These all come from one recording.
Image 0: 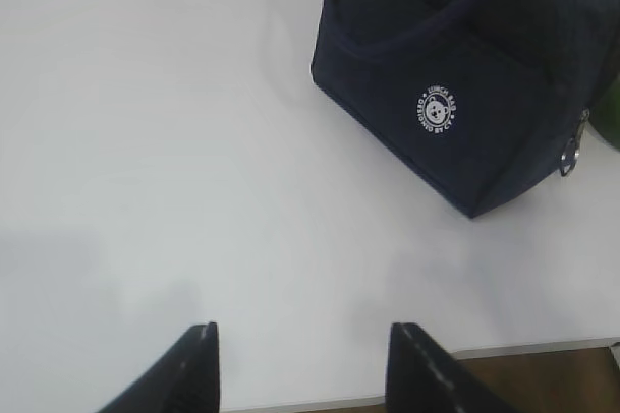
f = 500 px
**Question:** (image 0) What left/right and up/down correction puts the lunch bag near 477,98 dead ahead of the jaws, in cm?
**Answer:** 10.7 centimetres right; 4.0 centimetres up

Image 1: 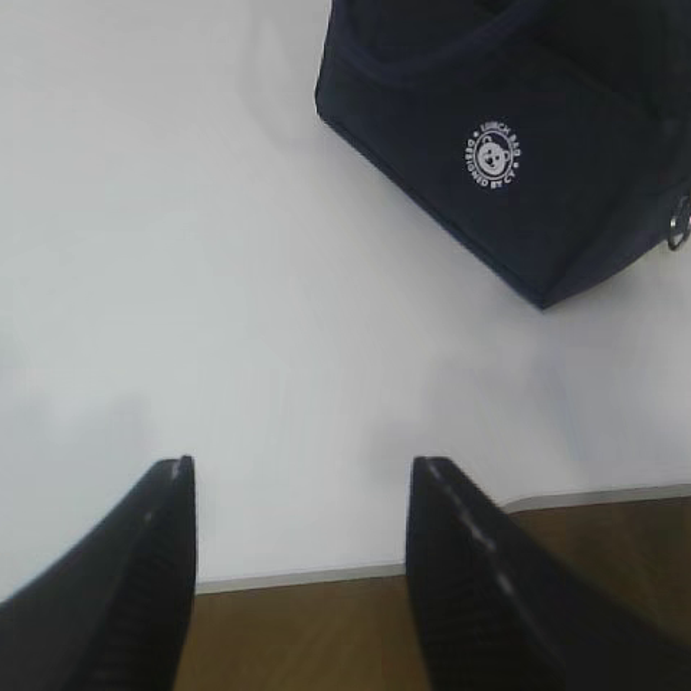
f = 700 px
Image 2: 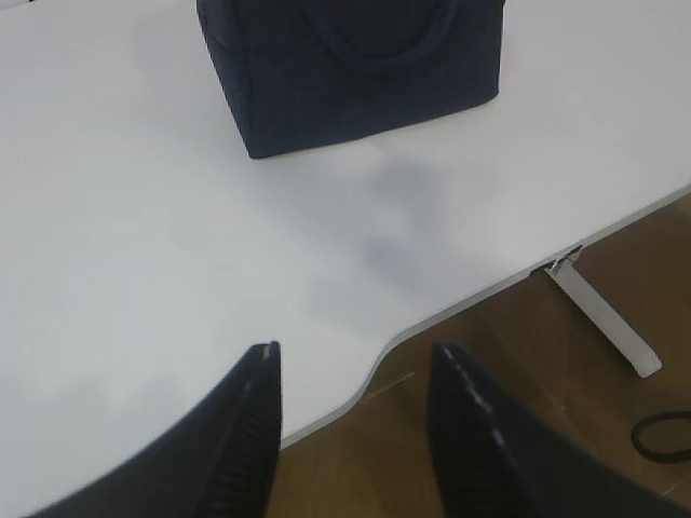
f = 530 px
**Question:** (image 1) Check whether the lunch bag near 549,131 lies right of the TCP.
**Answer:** yep

